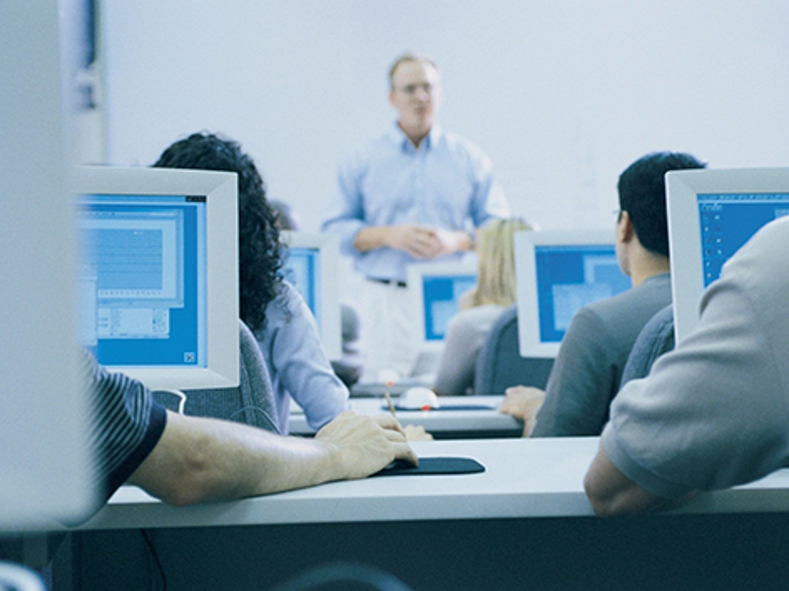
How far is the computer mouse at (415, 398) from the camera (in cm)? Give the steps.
Opposite edges: (396, 405), (439, 405)
Physical size ~ 10.6 cm
Apparent size = 439 - 396 = 43 px
Focal length ~ 950 px
Depth = focal length * physical size / apparent size = 950 * 10.6 / 43 = 234.2 cm
